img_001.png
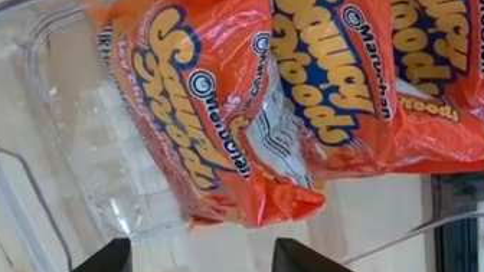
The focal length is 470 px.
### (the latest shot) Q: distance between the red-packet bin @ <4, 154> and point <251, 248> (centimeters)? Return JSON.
{"result_cm": 17.2}

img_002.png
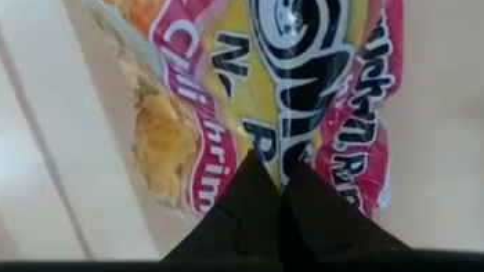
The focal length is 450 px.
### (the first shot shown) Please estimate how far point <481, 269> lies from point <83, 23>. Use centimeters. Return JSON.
{"result_cm": 32.1}

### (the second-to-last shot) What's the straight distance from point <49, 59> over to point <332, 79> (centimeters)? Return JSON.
{"result_cm": 14.9}

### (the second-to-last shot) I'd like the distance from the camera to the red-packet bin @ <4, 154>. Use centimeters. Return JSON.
{"result_cm": 25.3}

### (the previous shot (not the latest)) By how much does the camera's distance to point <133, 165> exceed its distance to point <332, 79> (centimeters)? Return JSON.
{"result_cm": 6.5}

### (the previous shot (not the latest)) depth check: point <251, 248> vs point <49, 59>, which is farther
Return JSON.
{"result": "point <251, 248>"}

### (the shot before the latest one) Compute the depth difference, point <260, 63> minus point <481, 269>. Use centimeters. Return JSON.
{"result_cm": -18.2}

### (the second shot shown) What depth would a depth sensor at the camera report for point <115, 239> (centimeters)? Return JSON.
{"result_cm": 22.3}

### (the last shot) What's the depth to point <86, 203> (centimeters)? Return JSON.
{"result_cm": 21.7}

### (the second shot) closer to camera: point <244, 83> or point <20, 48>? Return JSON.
{"result": "point <244, 83>"}

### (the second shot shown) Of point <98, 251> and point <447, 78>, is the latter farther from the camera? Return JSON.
{"result": false}

